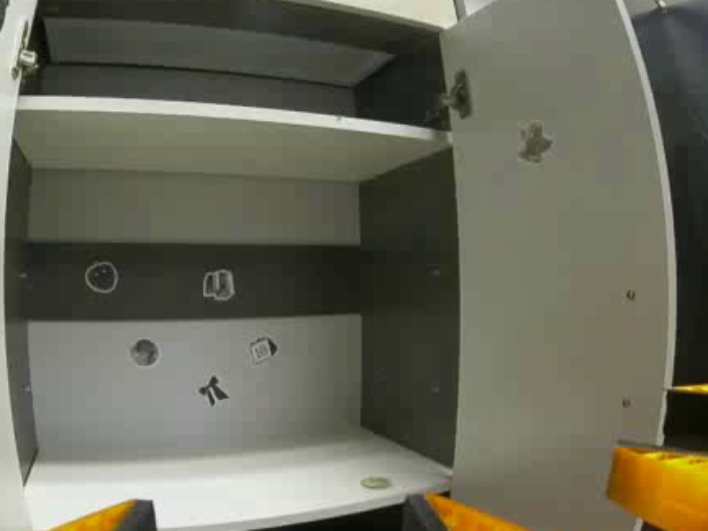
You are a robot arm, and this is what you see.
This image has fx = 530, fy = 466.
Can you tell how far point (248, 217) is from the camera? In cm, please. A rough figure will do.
Looks like 73 centimeters.
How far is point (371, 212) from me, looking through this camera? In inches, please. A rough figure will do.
The camera is 30 inches from point (371, 212).
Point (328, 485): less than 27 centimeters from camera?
No
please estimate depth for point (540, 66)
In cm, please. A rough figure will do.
Roughly 44 centimeters from the viewpoint.
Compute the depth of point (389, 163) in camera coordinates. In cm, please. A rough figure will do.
The camera is 67 centimeters from point (389, 163).
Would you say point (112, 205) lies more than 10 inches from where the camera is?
Yes
